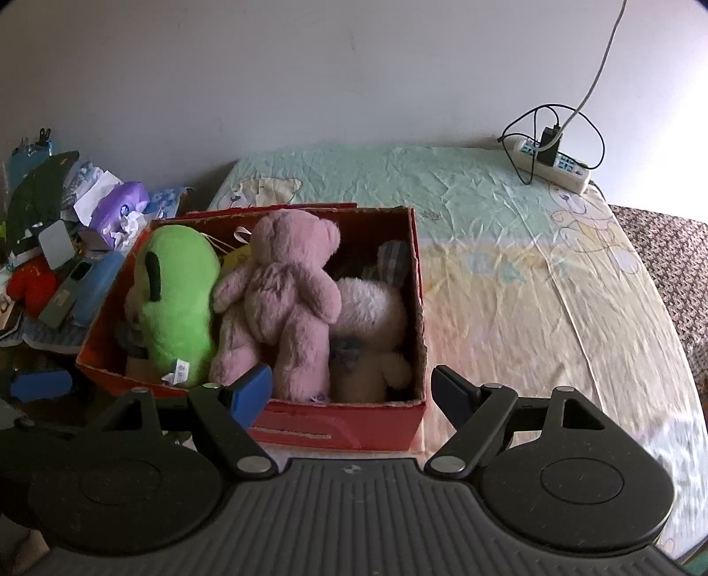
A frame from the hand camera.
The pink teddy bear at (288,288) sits 9 inches from the camera.
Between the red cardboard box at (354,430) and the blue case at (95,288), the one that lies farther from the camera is the blue case.
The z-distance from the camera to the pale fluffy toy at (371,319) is 9 inches.
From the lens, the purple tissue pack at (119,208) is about 21 inches away.
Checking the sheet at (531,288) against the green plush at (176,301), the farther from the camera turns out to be the sheet.
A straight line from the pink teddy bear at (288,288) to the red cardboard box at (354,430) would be 4 inches long.
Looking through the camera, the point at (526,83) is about 20 inches away.
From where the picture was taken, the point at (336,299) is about 9 inches away.
